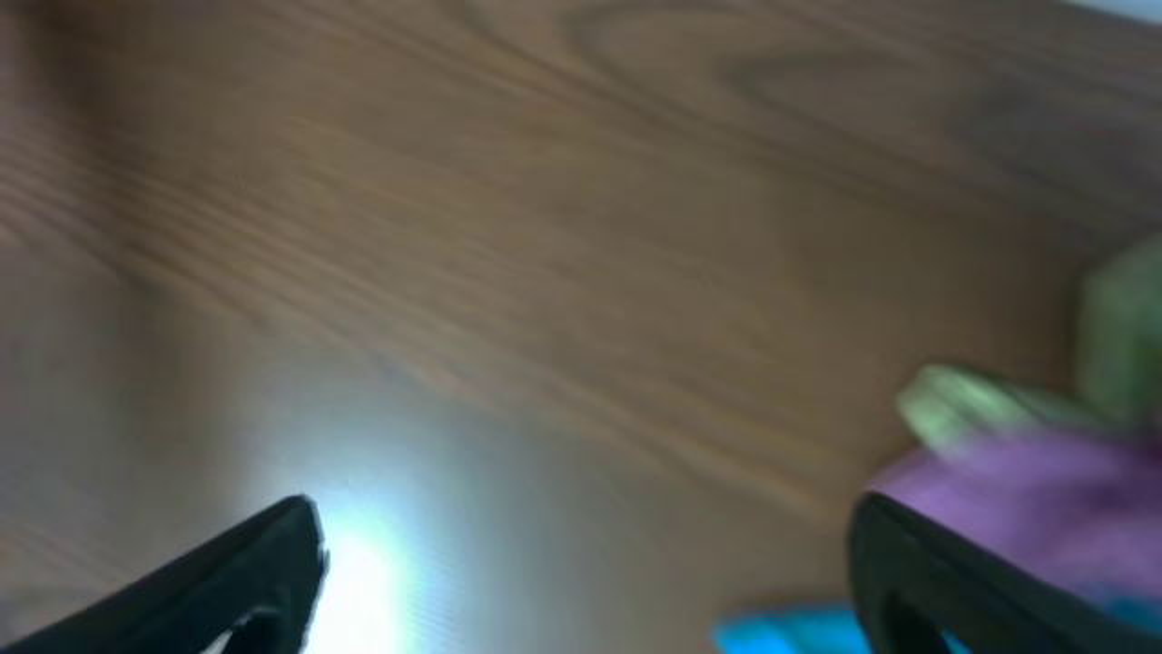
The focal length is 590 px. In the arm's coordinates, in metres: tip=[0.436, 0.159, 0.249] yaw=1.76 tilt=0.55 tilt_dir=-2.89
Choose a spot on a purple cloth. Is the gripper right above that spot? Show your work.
Purple cloth: at (1046, 493)
Spot straight below the gripper: (594, 433)
Gap right in the image ≈ 0.234 m
Gap up in the image ≈ -0.026 m
Image right, in the arm's axes = (cos(yaw), sin(yaw)) = (cos(1.76), sin(1.76)) = (-0.188, 0.982)
Image up, in the arm's axes = (-sin(yaw), cos(yaw)) = (-0.982, -0.188)
Move = gap right × image right + gap up × image up = 0.234 × (-0.188, 0.982) + (-0.026) × (-0.982, -0.188) = (-0.018, 0.235) m
Goal = tip + move = (0.436, 0.159) + (-0.018, 0.235) = (0.418, 0.394) m
Length of the move = √((-0.018)² + 0.235²) = 0.236 m
Lined up (within 0.02 m)? 0.236 ≥ 0.02, so no
